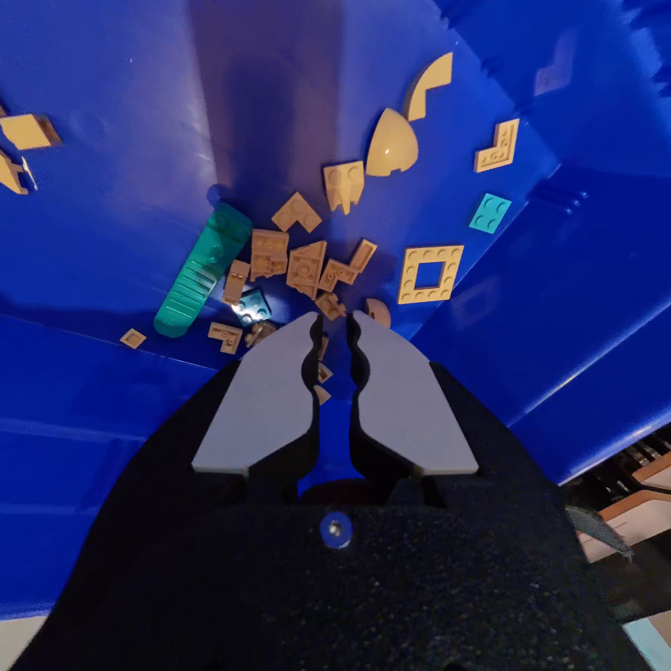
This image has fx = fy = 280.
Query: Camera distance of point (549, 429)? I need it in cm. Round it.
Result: 11 centimeters.
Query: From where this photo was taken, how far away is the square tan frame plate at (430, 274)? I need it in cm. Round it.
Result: 16 centimeters.
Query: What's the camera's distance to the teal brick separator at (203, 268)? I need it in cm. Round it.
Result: 13 centimeters.
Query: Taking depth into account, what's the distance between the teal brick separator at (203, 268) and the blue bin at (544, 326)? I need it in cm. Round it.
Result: 15 centimeters.
